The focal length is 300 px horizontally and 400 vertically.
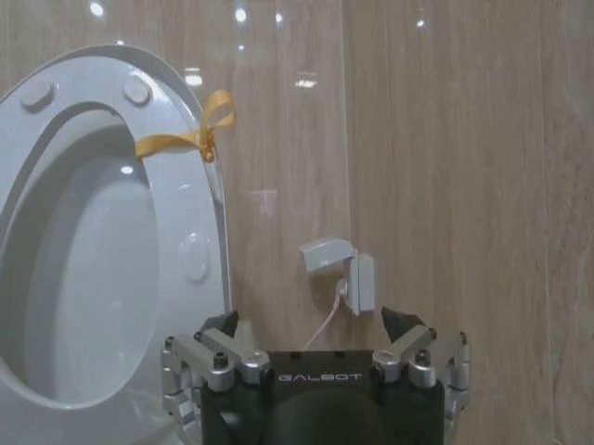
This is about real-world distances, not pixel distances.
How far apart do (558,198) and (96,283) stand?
22.09 inches

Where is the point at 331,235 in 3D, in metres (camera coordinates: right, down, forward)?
(0.077, 0.016, 0.740)

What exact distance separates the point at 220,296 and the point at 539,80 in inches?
14.11

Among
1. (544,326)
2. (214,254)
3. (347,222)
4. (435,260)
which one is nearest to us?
(544,326)

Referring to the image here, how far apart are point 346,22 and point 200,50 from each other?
0.379m

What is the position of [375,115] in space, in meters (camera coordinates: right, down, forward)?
(0.163, -0.180, 0.654)

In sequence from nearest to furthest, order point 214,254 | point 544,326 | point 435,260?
1. point 544,326
2. point 214,254
3. point 435,260

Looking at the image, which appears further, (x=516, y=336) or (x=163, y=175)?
(x=163, y=175)

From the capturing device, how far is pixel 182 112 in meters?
0.438

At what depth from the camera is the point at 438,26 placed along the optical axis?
0.416 m

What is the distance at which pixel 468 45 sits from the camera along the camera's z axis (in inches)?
14.19

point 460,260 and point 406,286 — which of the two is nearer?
point 460,260

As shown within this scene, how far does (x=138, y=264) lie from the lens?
45.2 cm

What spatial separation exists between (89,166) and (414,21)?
532mm

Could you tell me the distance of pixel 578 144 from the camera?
0.243 meters

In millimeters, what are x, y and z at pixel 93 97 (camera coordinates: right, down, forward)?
(-297, -138, 428)

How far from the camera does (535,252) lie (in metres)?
0.285

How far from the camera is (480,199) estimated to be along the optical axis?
0.355 metres

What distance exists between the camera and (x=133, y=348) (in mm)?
433

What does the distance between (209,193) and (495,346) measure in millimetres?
371

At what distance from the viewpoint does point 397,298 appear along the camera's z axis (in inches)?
23.01

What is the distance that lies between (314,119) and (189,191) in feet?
1.453

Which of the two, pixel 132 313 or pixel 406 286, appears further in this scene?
pixel 406 286
